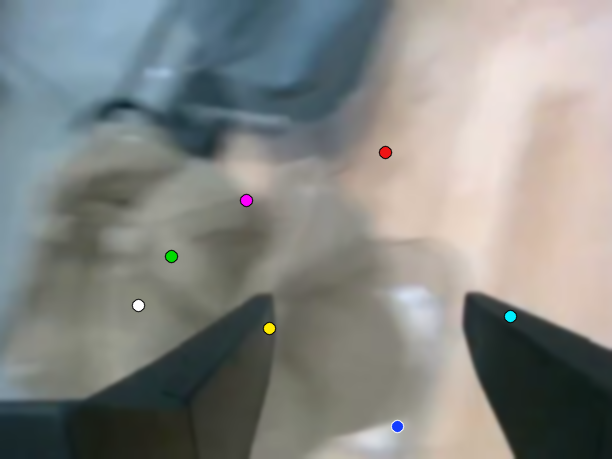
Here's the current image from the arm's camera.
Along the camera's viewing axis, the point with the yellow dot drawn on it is ten centimetres out.
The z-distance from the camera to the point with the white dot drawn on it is twenty-two centimetres.
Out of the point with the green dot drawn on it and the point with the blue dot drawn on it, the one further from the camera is the point with the blue dot drawn on it.
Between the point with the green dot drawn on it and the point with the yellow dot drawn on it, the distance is fourteen centimetres.
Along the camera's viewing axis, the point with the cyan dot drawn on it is nine centimetres out.
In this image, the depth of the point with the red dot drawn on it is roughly forty-one centimetres.
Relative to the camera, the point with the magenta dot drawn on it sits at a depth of twenty-three centimetres.
